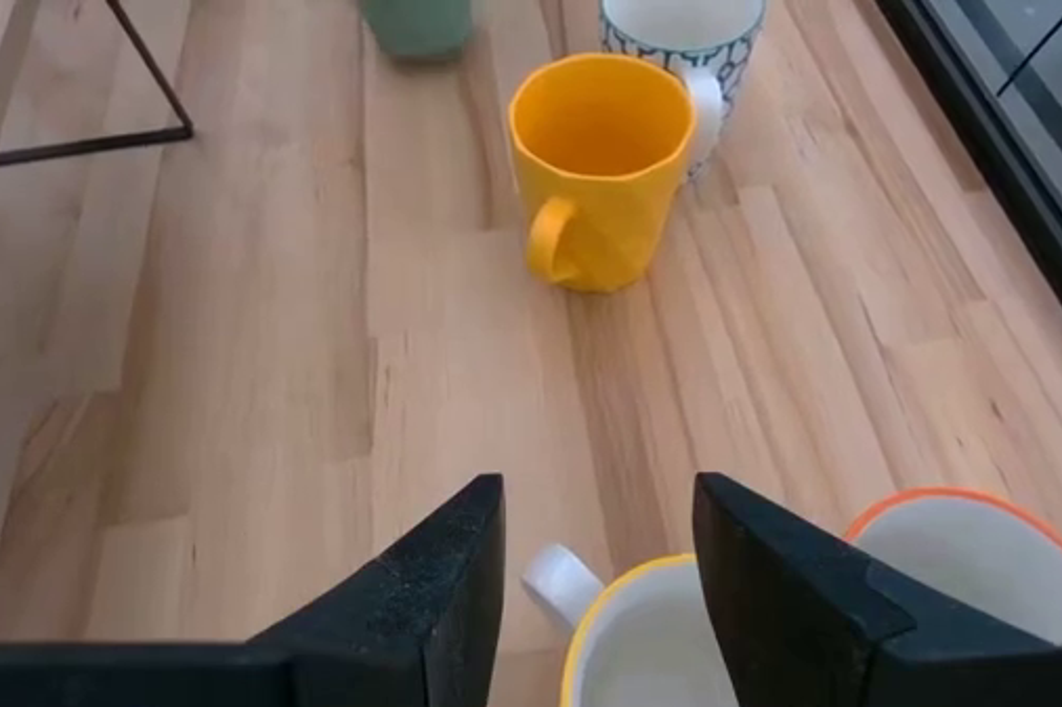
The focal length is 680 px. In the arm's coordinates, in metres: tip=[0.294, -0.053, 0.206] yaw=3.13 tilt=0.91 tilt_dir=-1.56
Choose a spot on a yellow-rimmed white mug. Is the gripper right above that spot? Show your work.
Yellow-rimmed white mug: at (664, 661)
Spot straight below the gripper: (597, 634)
Offset right in the picture ≈ 0.025 m
Offset up in the picture ≈ -0.002 m
Picture right, in the arm's axes = (cos(yaw), sin(yaw)) = (cos(3.13), sin(3.13)) = (-1.000, 0.012)
Picture up, in the arm's axes = (-sin(yaw), cos(yaw)) = (-0.012, -1.000)
Move = offset right × picture right + offset up × picture up = 0.025 × (-1.000, 0.012) + (-0.002) × (-0.012, -1.000) = (-0.025, 0.002) m
New position = tip + move = (0.294, -0.053) + (-0.025, 0.002) = (0.269, -0.051) m
Distance to move = √((-0.025)² + 0.002²) = 0.025 m
Lined up (within 0.02 m)? 0.025 ≥ 0.02, so no
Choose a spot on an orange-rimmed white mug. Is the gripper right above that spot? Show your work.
Orange-rimmed white mug: at (968, 577)
Spot straight below the gripper: (597, 634)
Offset right in the picture ≈ 0.128 m
Offset up in the picture ≈ 0.020 m
Picture right, in the arm's axes = (cos(yaw), sin(yaw)) = (cos(3.13), sin(3.13)) = (-1.000, 0.012)
Picture up, in the arm's axes = (-sin(yaw), cos(yaw)) = (-0.012, -1.000)
Move = offset right × picture right + offset up × picture up = 0.128 × (-1.000, 0.012) + 0.020 × (-0.012, -1.000) = (-0.128, -0.018) m
New position = tip + move = (0.294, -0.053) + (-0.128, -0.018) = (0.166, -0.071) m
Distance to move = √((-0.128)² + (-0.018)²) = 0.129 m
Lined up (within 0.02 m)? 0.129 ≥ 0.02, so no
